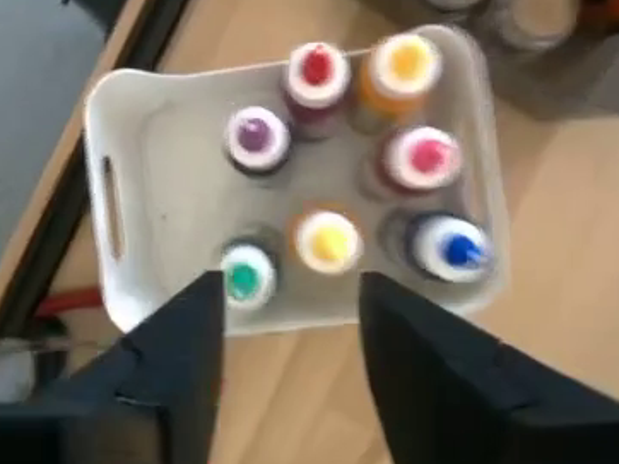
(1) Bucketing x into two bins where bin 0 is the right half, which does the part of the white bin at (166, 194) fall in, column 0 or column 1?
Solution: column 1
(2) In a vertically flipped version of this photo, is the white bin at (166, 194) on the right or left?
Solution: left
